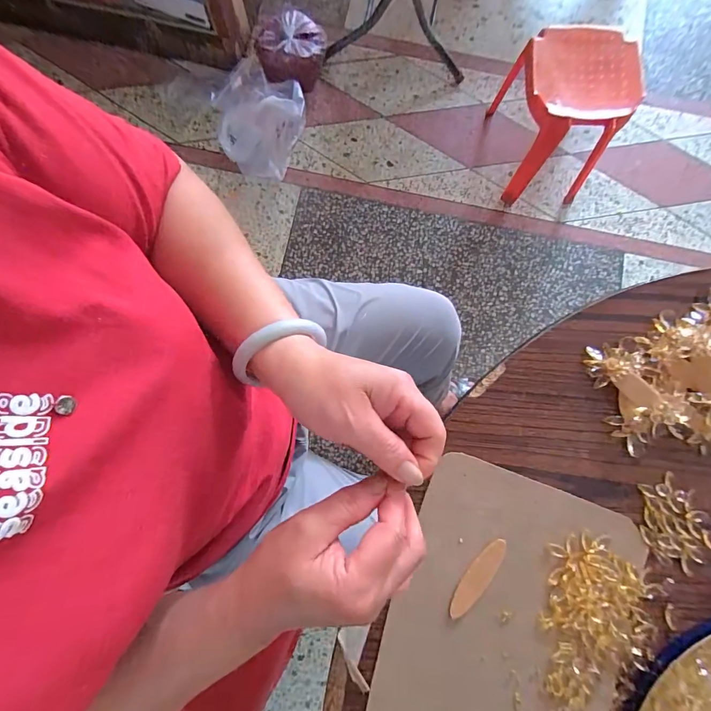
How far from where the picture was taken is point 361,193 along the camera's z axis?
1169 mm

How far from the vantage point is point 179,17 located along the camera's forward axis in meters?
1.115

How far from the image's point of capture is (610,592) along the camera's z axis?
0.296m

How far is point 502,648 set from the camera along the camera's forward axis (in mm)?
294

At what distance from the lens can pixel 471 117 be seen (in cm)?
120.1

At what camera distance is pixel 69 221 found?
0.171 metres

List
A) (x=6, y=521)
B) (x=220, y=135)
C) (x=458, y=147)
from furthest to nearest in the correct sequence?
(x=458, y=147), (x=220, y=135), (x=6, y=521)

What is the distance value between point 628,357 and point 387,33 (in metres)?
1.500

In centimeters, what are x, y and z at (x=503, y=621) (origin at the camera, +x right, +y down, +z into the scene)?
(11.9, 21.3, 29.6)

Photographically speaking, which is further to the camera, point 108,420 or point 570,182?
point 570,182

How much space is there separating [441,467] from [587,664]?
0.184m

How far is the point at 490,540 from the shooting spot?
0.307 meters

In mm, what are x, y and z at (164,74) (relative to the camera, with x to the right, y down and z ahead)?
(-646, -951, 1248)

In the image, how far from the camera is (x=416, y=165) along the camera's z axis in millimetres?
1168

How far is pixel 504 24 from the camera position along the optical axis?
119.7cm

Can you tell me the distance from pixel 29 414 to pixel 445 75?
1473 mm

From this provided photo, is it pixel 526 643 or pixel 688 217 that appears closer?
pixel 526 643

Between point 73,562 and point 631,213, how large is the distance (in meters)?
1.446

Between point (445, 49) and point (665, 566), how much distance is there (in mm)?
1457

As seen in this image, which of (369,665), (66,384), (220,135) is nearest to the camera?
(66,384)

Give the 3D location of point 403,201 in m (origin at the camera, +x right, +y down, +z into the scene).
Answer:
(0.150, -0.482, 1.155)

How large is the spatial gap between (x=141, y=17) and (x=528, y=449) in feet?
5.368

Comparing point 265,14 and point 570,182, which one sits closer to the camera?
point 570,182
